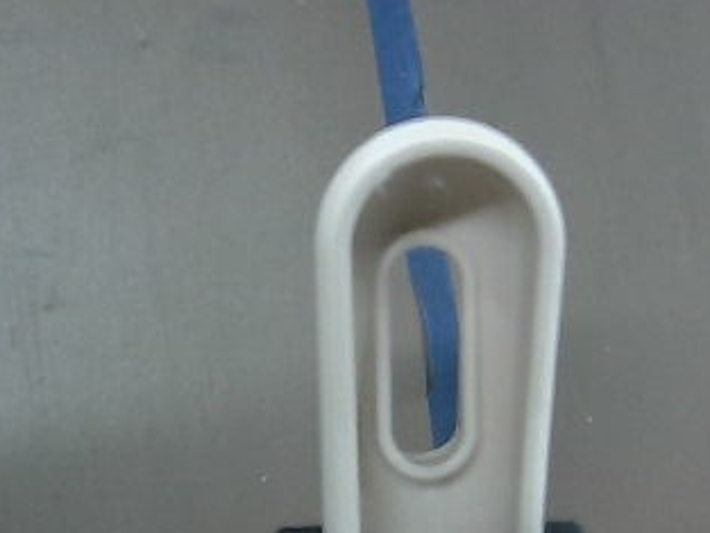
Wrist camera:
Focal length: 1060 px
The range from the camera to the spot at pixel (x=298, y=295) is two hundred forty-two millimetres.
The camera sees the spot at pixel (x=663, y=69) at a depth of two hundred sixty-one millimetres.
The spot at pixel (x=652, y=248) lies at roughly two hundred fifty-four millimetres from the camera.
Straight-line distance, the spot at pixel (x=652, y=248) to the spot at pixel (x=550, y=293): one hundred twenty-two millimetres.
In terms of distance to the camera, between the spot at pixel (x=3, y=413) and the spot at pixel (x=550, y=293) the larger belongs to the spot at pixel (x=3, y=413).
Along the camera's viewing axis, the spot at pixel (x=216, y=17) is two hundred forty-nine millimetres out.
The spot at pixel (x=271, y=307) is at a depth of two hundred forty-one millimetres.
